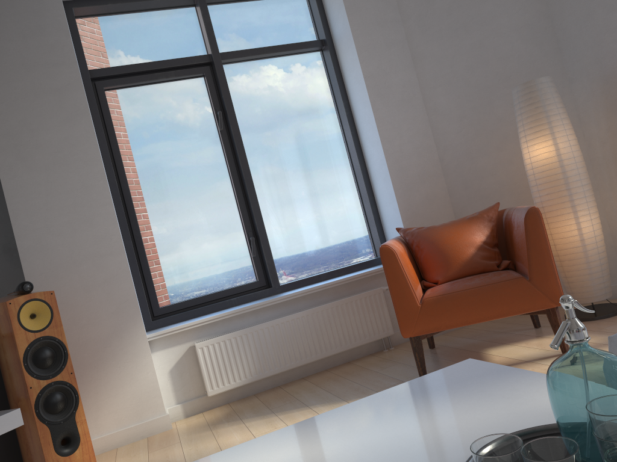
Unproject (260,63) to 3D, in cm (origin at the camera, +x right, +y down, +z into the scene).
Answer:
(-38, -134, 428)

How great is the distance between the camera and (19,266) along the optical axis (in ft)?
10.5

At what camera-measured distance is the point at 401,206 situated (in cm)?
400

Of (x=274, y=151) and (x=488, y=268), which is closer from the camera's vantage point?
(x=488, y=268)

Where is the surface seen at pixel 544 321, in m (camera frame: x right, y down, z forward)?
(1.58, 0.61, 3.58)

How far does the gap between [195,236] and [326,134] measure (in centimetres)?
136

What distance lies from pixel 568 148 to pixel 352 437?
276cm

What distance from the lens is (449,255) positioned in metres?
3.18

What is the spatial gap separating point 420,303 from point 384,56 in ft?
6.84

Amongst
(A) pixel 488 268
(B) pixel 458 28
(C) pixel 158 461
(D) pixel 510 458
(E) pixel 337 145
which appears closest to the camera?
(D) pixel 510 458

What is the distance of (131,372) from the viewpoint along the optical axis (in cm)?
332

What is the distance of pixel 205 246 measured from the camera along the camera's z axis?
4.00m

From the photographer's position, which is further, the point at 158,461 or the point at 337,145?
the point at 337,145

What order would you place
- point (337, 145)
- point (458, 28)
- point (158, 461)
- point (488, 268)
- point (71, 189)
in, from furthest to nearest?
point (337, 145) → point (458, 28) → point (71, 189) → point (488, 268) → point (158, 461)

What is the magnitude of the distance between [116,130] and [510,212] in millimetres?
2778

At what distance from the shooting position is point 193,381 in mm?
3567

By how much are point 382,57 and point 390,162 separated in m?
0.82

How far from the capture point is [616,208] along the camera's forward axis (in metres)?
3.59

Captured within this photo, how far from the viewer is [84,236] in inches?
131

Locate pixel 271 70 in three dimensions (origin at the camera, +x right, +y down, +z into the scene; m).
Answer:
(-0.30, -1.30, 4.30)

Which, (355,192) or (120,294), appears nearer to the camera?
(120,294)

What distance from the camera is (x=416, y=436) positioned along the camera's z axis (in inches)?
44.3

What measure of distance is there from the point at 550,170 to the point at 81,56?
3.24m
